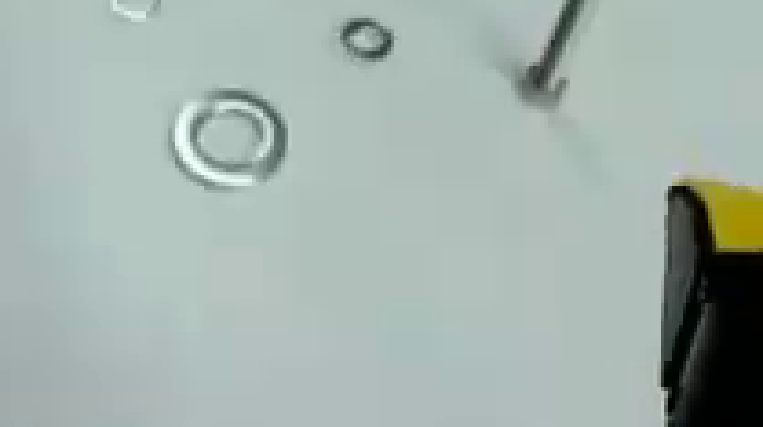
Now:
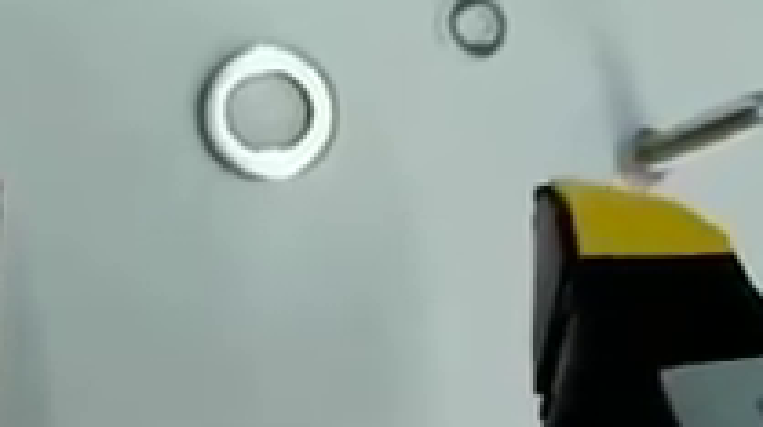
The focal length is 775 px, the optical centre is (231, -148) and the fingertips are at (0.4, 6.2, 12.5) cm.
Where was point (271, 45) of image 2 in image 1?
[214, 94]
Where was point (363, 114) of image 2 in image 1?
[302, 122]
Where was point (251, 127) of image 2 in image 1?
[221, 151]
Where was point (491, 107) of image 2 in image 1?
[399, 91]
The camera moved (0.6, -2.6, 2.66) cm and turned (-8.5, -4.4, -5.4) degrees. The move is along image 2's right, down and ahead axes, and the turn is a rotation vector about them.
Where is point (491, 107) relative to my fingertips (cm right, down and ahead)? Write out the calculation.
Match in image 1: (399, 91)
Lens distortion: large, but it mostly cancels out here
Corrected for the turn = (399, 91) rotated by (8.5, 4.4, 5.4) degrees = (438, -10)
Shift in y = -10 - 107 = -117 px
Pixels from centre = -10 - (-148) = 138 px
Depth = (focal length · move down - pixels from centre · move ahead) / shift = (775 · (-2.6) - 138 · 2.66) / (-117) = (-2015 - 367.08) / (-117) = -2382.08 / (-117) = 20.4 cm
Right of the camera ≈ 7.4 cm
Down from the camera ≈ 7.3 cm
From the fingertips = (right, down, depth) - fingertips = (7.4, 7.3, 20.4) - (0.4, 6.2, 12.5) = (7.0, 1.1, 7.9) cm
Between the fingers? no
